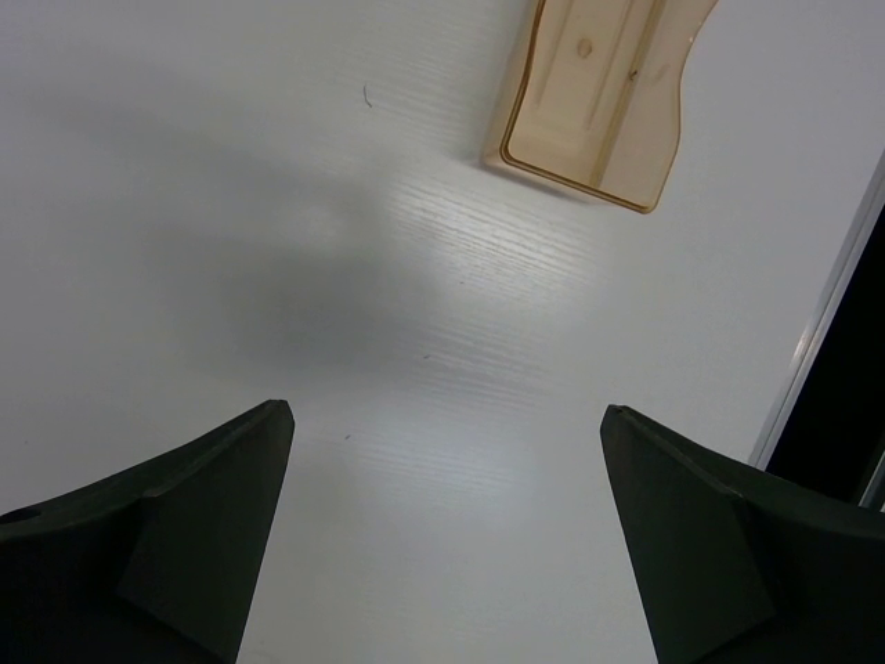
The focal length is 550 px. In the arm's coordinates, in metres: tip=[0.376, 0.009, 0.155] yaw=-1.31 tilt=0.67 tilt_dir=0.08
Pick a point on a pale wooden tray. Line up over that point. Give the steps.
Pale wooden tray: pixel (595, 98)
Where the gripper would land: (404, 317)
Offset right in the image ≈ 0.108 m
Offset up in the image ≈ 0.121 m
Image right, in the arm's axes = (cos(yaw), sin(yaw)) = (cos(-1.31), sin(-1.31)) = (0.258, -0.966)
Image up, in the arm's axes = (-sin(yaw), cos(yaw)) = (0.966, 0.258)
Move = offset right × image right + offset up × image up = 0.108 × (0.258, -0.966) + 0.121 × (0.966, 0.258) = (0.145, -0.073) m
New position = tip + move = (0.376, 0.009) + (0.145, -0.073) = (0.521, -0.064) m
Distance to move = √(0.145² + (-0.073)²) = 0.162 m
Lined up before the move (within 0.02 m)? 0.162 ≥ 0.02, so no
